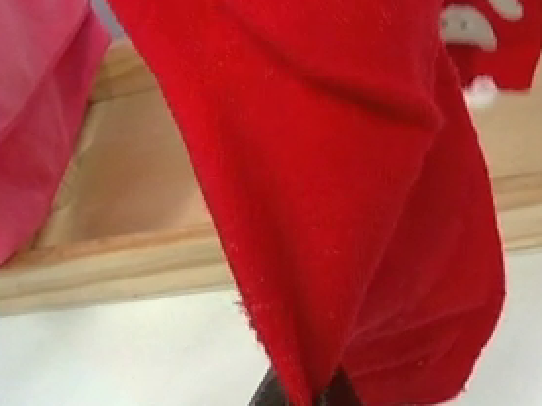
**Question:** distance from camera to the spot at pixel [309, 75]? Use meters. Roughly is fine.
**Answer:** About 0.11 m.

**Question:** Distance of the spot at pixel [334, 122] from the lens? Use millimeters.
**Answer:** About 116 mm.

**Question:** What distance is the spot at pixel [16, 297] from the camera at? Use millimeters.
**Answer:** About 551 mm.

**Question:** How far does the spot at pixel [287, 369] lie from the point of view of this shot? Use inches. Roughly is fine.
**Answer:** About 4 in.

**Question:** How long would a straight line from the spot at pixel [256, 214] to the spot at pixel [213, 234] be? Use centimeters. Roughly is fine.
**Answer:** About 36 cm.

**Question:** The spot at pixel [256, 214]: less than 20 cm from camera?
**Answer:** Yep.

